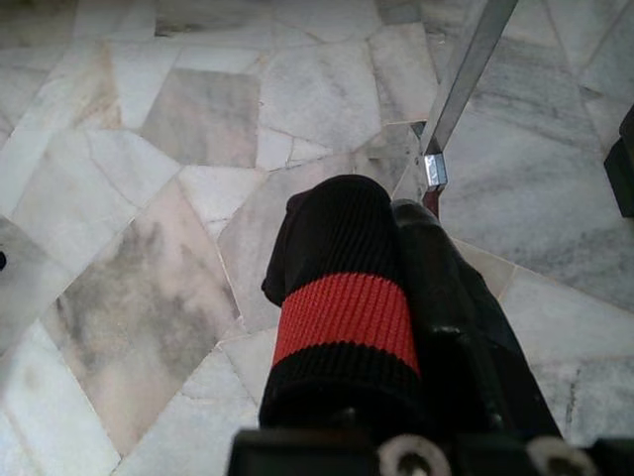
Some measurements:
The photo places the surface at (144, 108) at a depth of 918 mm.
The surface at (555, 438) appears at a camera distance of 67 mm.
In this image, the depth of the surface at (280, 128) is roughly 862 mm.
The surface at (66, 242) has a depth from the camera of 817 mm.
